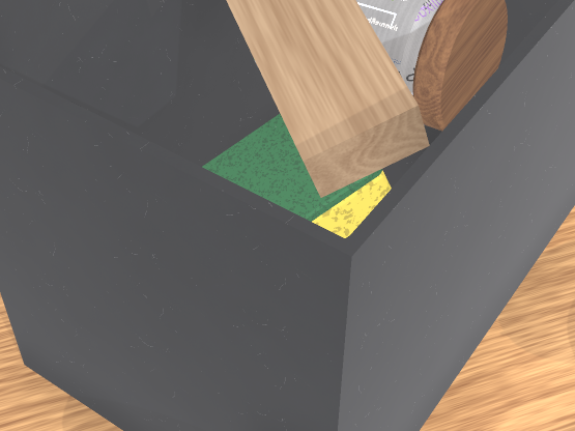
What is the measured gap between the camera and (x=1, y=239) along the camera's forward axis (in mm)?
444

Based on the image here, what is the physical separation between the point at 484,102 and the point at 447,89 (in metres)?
0.106

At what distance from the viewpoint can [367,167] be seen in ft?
1.316

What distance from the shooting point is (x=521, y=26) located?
1.855ft

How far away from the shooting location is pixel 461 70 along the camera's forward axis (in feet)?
1.498

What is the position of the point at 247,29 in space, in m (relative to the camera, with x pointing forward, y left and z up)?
(0.427, 0.018, 0.082)

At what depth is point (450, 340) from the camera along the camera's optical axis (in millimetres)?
471

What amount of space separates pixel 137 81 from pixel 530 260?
25.2cm

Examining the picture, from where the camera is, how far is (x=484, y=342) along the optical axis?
544 millimetres

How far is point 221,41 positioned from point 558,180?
0.206 meters

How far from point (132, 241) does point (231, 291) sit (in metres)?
0.048

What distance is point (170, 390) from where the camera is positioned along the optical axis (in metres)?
0.435

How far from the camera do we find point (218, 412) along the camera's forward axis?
0.420 meters

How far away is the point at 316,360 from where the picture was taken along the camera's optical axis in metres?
0.344

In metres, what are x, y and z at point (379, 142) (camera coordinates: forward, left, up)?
(0.391, -0.037, 0.030)

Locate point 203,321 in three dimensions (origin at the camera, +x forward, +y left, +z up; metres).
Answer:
(0.376, 0.033, -0.042)

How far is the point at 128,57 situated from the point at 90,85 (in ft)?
0.092
